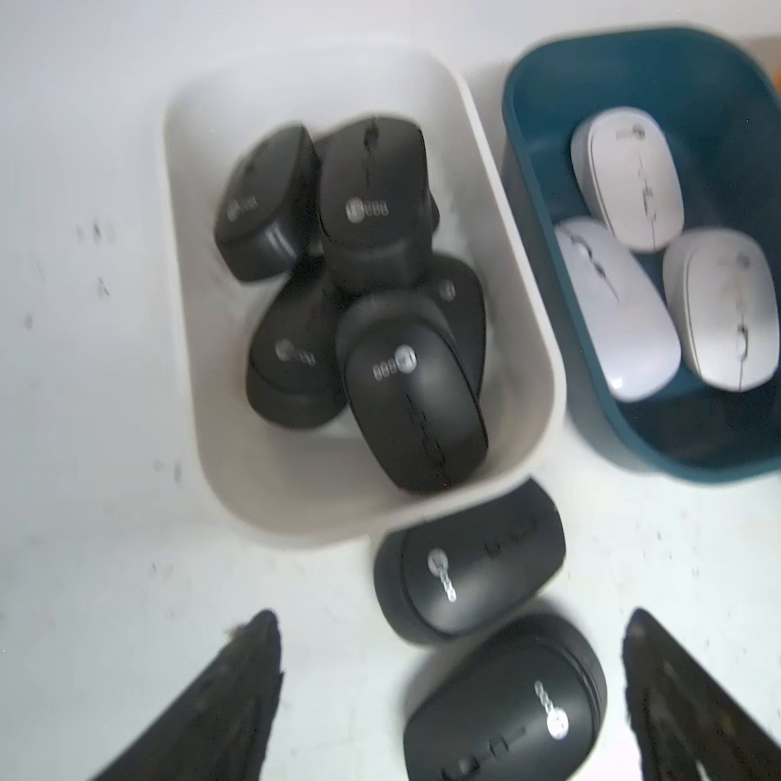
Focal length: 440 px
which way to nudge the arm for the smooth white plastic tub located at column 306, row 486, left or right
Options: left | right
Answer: left
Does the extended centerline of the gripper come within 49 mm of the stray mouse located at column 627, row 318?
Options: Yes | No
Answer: No
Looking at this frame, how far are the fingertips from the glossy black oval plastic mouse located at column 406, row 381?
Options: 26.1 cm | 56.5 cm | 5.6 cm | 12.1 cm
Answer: 12.1 cm
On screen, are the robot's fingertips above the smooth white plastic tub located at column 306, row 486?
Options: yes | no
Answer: no
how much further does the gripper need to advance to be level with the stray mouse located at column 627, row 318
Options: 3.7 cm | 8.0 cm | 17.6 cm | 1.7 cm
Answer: 17.6 cm
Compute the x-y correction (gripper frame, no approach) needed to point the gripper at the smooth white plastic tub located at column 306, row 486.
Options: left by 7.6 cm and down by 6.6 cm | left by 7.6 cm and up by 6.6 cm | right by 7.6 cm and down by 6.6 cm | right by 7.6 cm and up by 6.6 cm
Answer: left by 7.6 cm and down by 6.6 cm
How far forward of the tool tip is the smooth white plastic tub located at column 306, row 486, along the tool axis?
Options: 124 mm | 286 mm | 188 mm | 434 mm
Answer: 124 mm
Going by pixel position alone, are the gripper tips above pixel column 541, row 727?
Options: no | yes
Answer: yes
